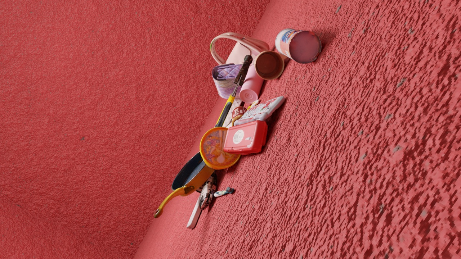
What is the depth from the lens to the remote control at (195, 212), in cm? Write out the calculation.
Opposite edges: (199, 196), (186, 227)
Actual span parallel to the image plane ≈ 11.3 cm
Apparent span = √((199 - 186)² + (227 - 196)²) = 34 px
Focal length ≈ 330 px
Depth = focal length · actual span / apparent span = 330 · 11.3 / 34 = 109.7 cm
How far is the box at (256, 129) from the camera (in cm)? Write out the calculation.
Opposite edges: (224, 151), (284, 98)
Actual span parallel to the image plane ≈ 20.2 cm
Apparent span = √((284 - 224)² + (151 - 98)²) = 80 px
Depth = focal length · actual span / apparent span = 330 · 20.2 / 80 = 83.3 cm
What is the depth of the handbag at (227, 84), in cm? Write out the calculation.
Opposite edges: (226, 63), (226, 98)
Actual span parallel to the image plane ≈ 13.7 cm
Apparent span = 98 - 63 = 35 px
Depth = focal length · actual span / apparent span = 330 · 13.7 / 35 = 129.2 cm
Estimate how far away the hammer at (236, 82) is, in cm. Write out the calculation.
Opposite edges: (250, 55), (217, 127)
Actual span parallel to the image plane ≈ 28.2 cm
Apparent span = √((250 - 217)² + (127 - 55)²) = 79 px
Depth = focal length · actual span / apparent span = 330 · 28.2 / 79 = 117.8 cm
